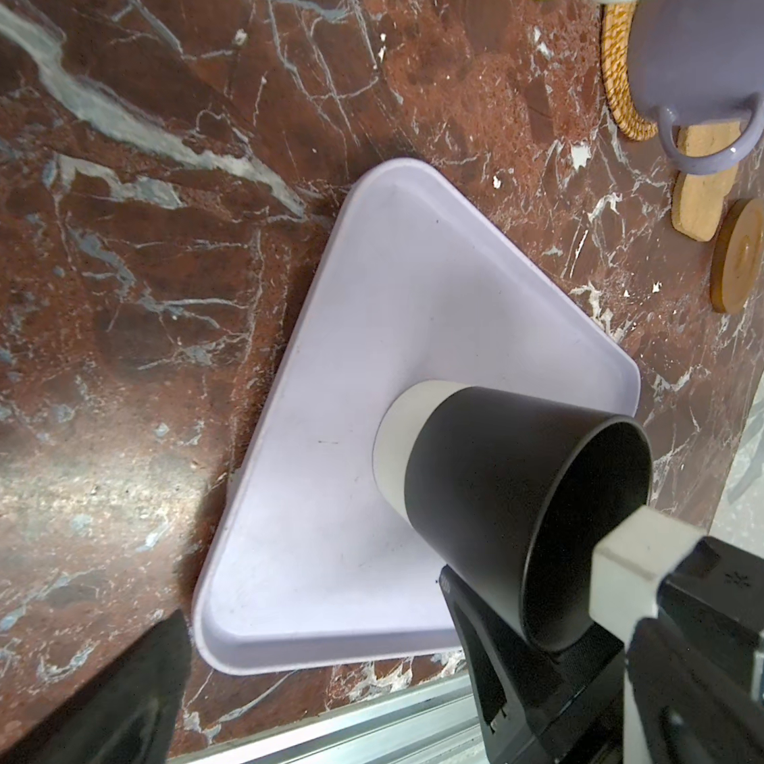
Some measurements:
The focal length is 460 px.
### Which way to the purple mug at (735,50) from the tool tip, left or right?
Going by the photo, right.

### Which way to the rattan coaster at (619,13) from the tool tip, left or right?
Going by the photo, right.

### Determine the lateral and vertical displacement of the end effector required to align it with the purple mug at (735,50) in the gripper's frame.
You'd move 18 cm right and 13 cm up.

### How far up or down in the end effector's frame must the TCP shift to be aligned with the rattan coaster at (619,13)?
Go 15 cm up.

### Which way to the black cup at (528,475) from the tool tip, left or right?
Going by the photo, right.

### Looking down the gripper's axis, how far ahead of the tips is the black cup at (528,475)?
The black cup at (528,475): 7 cm.

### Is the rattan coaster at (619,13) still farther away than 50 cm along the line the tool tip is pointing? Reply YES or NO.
NO

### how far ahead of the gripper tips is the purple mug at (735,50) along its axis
22 cm.

